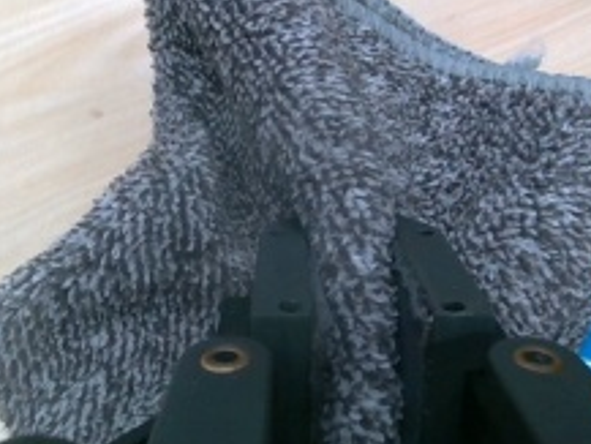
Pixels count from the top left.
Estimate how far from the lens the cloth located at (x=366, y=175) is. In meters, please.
0.093m.
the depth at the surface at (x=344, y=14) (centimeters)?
13.4cm.
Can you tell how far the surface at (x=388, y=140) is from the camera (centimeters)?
10.6cm.
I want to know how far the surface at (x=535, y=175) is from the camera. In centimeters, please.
10.3cm.
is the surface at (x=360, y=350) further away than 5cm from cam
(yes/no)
Yes.
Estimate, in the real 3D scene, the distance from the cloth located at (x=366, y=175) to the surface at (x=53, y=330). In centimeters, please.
5.9cm.
